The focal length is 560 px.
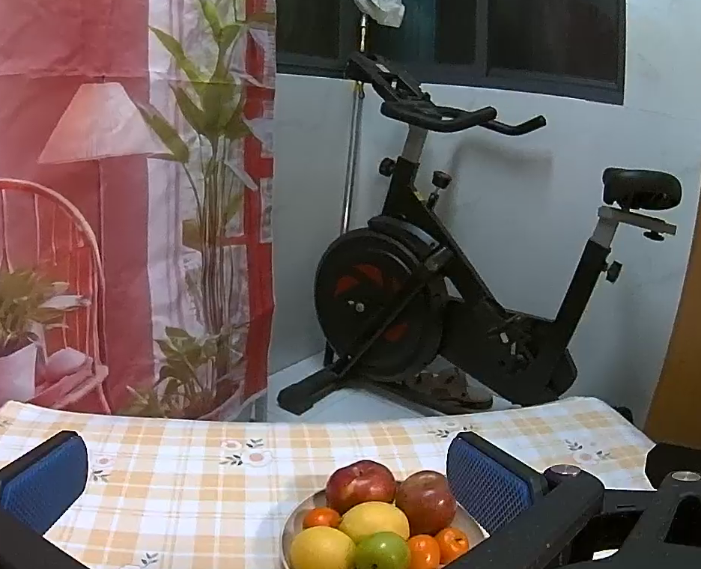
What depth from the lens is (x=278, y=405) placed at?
1679mm

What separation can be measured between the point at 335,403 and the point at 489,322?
0.652m

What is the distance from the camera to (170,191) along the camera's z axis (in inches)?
37.56

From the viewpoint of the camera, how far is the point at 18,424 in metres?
0.619

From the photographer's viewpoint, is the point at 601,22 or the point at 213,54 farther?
the point at 601,22

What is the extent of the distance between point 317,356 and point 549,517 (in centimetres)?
190.8

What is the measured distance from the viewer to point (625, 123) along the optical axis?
54.96 inches

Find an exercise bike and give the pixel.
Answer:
(464, 291)

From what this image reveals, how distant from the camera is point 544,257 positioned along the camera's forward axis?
5.322 feet

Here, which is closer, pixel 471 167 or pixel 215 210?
pixel 215 210

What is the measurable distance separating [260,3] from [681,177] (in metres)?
1.160

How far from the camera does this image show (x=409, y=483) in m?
0.521

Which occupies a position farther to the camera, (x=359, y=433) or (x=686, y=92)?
(x=686, y=92)

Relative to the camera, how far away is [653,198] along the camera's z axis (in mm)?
1129

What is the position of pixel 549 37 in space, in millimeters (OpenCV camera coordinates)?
(654, -778, 1582)

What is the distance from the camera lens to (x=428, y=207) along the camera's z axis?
1539mm

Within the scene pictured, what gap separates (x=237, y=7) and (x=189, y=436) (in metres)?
0.826

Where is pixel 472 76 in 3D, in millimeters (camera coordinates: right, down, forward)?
(426, -691, 1762)
